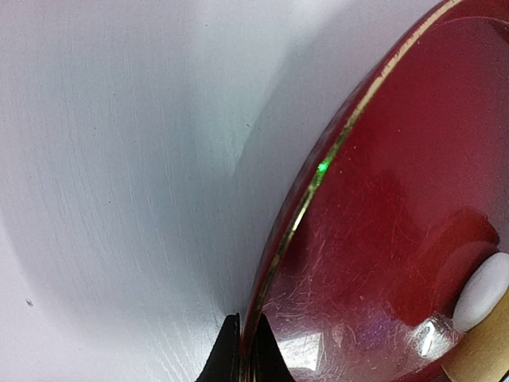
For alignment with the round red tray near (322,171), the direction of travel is right.
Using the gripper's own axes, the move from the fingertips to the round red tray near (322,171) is 0.021 m right, 0.058 m up and 0.009 m forward.
